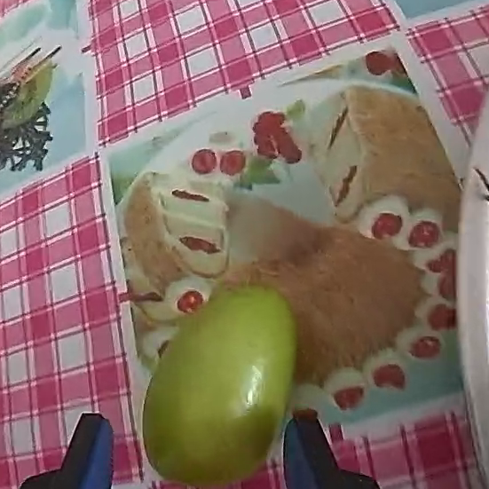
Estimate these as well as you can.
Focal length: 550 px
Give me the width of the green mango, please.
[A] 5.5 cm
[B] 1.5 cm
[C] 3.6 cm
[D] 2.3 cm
[C] 3.6 cm

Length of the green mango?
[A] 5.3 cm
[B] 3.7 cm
[A] 5.3 cm

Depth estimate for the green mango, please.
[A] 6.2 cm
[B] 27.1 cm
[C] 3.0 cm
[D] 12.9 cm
[D] 12.9 cm

